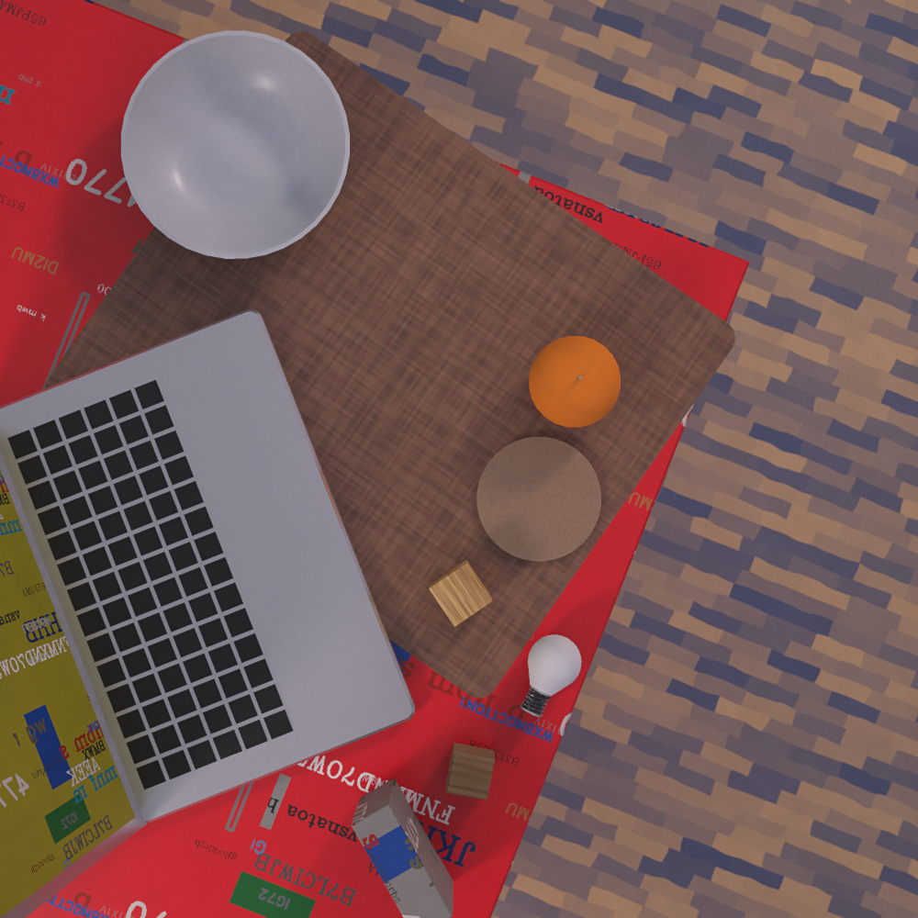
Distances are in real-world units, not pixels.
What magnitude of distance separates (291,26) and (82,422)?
3.478 ft

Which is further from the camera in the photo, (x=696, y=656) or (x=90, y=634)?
(x=696, y=656)

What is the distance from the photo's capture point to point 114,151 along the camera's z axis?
0.874 metres

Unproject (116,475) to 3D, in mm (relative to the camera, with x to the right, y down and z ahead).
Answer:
(-239, 11, 857)

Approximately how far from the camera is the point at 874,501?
1728mm

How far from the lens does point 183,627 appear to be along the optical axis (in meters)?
0.855

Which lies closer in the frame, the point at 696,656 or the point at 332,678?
the point at 332,678

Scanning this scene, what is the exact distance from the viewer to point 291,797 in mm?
866

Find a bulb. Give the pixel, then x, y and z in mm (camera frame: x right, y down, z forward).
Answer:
[550, 670], at (62, 143, 832)

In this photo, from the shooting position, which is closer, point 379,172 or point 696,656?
point 379,172

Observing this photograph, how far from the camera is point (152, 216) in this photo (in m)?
0.830

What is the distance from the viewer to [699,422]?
173.0cm

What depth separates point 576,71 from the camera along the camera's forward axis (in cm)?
173.8

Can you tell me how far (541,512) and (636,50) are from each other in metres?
1.086

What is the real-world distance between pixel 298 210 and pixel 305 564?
0.811ft

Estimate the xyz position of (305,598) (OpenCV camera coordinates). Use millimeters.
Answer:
(-107, 97, 856)

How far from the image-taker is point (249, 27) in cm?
173.9

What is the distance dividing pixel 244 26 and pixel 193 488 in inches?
43.04
